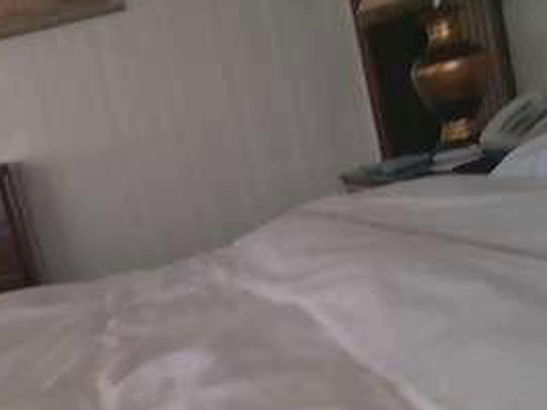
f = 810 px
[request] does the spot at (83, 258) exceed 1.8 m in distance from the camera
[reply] Yep.
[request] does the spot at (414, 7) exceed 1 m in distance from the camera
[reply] Yep.
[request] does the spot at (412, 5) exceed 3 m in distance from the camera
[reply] Nope.
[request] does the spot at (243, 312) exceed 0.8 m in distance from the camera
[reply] Yep.
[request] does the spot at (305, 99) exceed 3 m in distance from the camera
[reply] Yep.
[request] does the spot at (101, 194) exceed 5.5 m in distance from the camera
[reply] Nope.
